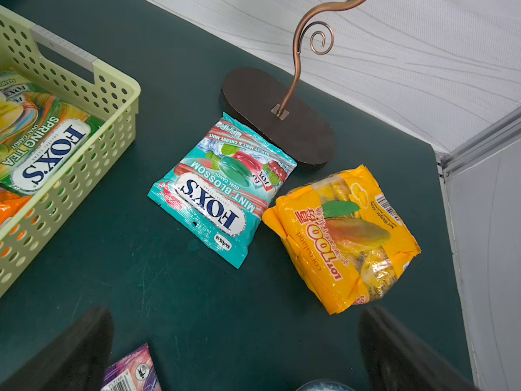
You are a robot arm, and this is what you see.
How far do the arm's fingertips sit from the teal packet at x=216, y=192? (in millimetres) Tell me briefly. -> The gap is 243 mm.
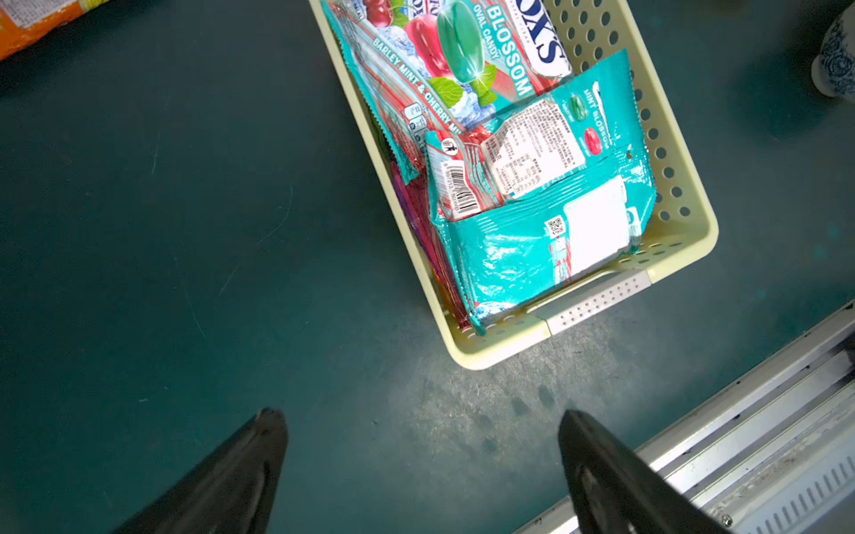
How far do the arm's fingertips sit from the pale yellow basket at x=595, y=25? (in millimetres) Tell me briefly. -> The gap is 292 mm.
